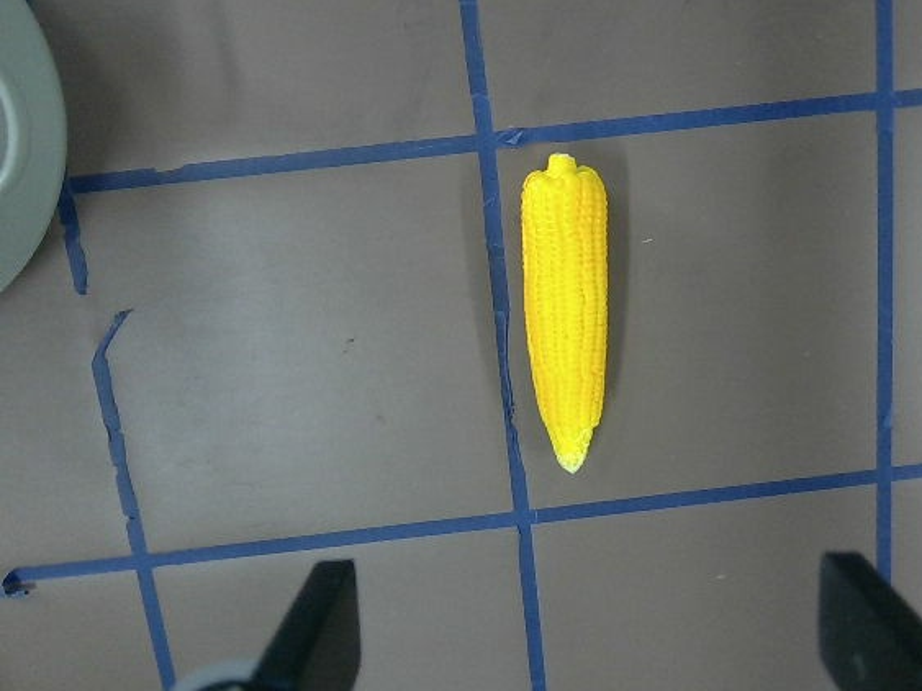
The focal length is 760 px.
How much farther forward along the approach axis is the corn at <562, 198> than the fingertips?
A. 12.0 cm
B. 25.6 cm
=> B.
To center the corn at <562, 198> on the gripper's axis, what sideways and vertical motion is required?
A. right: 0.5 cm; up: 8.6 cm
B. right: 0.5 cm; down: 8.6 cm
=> A.
